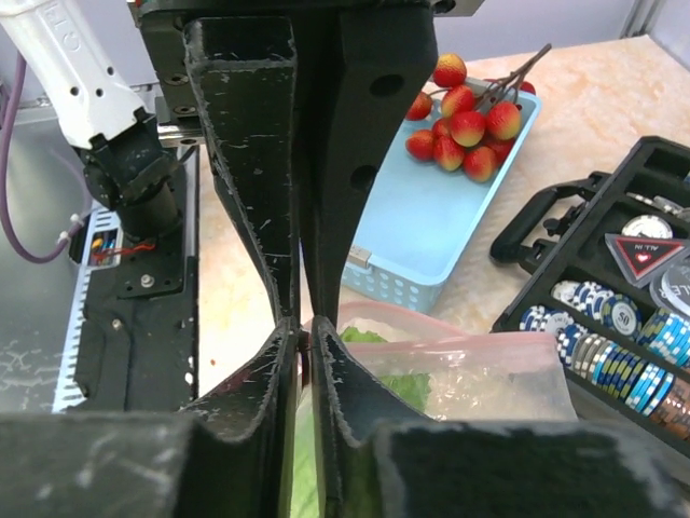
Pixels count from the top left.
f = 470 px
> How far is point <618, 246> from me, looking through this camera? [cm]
Roughly 45 cm from the viewpoint.
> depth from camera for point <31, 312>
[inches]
Around 18 in.
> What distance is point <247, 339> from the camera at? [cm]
Around 45 cm.
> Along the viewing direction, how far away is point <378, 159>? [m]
It's roughly 0.13 m from the lens.
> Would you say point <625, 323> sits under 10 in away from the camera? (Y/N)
N
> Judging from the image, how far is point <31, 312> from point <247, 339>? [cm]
They're about 23 cm apart.
